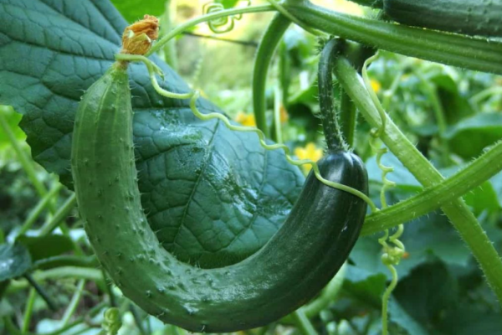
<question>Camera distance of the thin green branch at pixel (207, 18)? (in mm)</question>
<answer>About 483 millimetres</answer>
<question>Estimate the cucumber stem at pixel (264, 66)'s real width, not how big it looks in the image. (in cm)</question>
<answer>About 0.9 centimetres</answer>
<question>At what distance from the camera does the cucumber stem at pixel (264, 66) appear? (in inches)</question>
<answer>About 21.1 inches</answer>
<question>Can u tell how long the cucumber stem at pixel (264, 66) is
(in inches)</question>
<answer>About 2.8 inches</answer>
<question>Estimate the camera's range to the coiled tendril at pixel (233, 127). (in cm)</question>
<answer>About 45.7 centimetres</answer>
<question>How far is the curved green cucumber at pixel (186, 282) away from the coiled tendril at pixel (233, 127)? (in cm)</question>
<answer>About 8.9 centimetres</answer>
